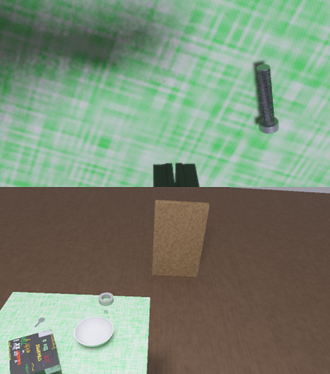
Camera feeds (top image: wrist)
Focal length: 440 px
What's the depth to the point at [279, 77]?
Approximately 21.3 cm.
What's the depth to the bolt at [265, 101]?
Approximately 21.1 cm.
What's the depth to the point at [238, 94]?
Approximately 21.6 cm.
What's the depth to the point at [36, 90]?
Approximately 20.5 cm.
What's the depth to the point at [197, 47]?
Approximately 20.2 cm.
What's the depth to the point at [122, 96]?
Approximately 21.1 cm.
